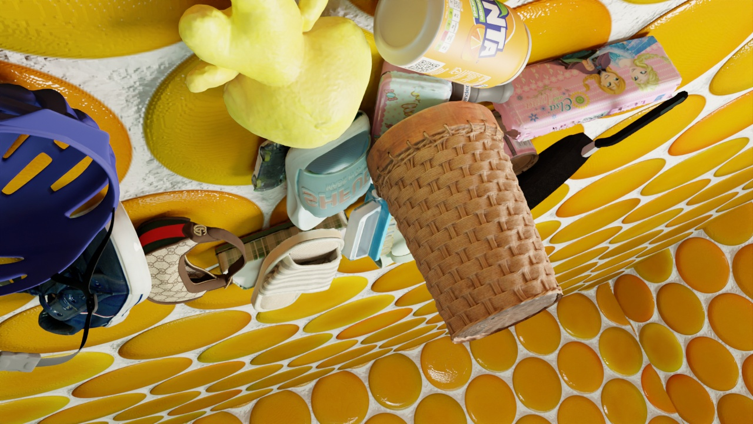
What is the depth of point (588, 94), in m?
0.638
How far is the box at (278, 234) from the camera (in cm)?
84.4
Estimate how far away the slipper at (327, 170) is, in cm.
64.1
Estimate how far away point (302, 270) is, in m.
0.809
